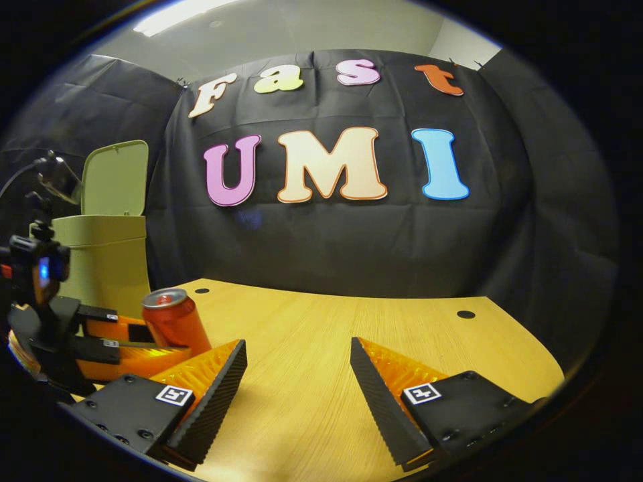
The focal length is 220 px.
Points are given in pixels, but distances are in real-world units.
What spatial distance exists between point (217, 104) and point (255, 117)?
13.13 inches

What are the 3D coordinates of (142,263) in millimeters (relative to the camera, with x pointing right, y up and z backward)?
(-329, -44, -288)

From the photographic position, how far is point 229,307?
1.830ft

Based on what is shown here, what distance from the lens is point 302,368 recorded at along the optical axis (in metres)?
0.296

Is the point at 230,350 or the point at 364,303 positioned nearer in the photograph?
the point at 230,350

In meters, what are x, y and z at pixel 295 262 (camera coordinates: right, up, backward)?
(-0.088, -0.085, -0.726)

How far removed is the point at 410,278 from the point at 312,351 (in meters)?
0.424

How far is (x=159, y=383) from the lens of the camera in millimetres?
53

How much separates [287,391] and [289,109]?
0.974 metres

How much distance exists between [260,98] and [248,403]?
1136 mm

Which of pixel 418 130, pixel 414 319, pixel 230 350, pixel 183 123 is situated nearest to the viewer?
pixel 230 350

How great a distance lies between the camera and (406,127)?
0.604 m

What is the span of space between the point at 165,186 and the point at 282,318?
3.014ft

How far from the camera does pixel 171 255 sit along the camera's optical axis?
85.6cm

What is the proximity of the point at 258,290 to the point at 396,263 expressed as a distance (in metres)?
0.500

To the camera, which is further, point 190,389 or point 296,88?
point 296,88

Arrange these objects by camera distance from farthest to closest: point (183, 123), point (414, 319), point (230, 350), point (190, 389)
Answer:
point (183, 123) → point (414, 319) → point (230, 350) → point (190, 389)

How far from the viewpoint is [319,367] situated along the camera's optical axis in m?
0.299

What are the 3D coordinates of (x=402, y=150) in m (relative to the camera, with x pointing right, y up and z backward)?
(0.273, 0.340, -0.610)

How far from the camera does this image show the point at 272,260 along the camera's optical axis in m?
0.749

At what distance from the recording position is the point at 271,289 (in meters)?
0.756

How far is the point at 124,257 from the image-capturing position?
227 millimetres

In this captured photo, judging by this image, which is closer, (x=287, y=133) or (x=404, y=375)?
(x=404, y=375)
